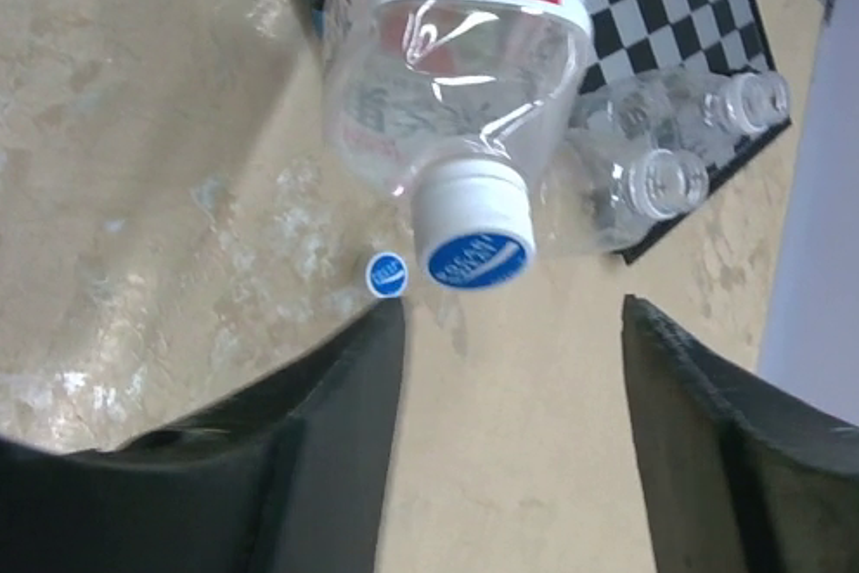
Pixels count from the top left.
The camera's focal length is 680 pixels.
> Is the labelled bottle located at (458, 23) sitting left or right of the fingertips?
For the labelled bottle located at (458, 23), it's left.
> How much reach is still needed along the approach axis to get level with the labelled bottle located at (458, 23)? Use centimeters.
Around 7.1 cm to go.
